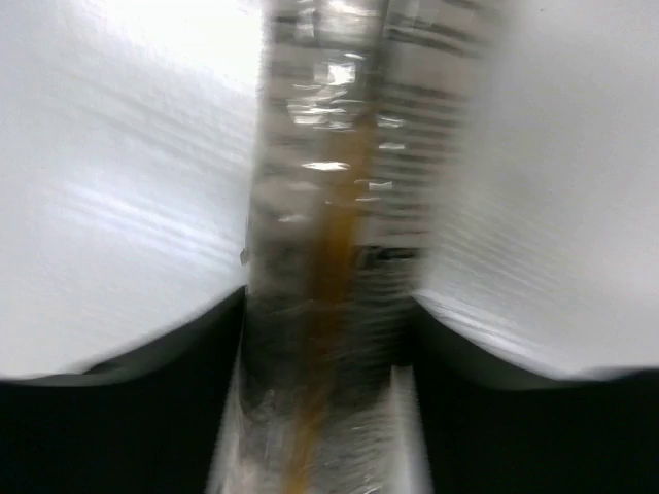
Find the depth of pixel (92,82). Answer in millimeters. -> About 121 mm.
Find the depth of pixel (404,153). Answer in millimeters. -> About 114 mm.
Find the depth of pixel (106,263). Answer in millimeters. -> About 143 mm.
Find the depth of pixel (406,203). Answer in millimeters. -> About 120 mm.
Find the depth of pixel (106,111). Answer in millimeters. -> About 124 mm.
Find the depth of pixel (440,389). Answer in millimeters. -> About 79 mm.
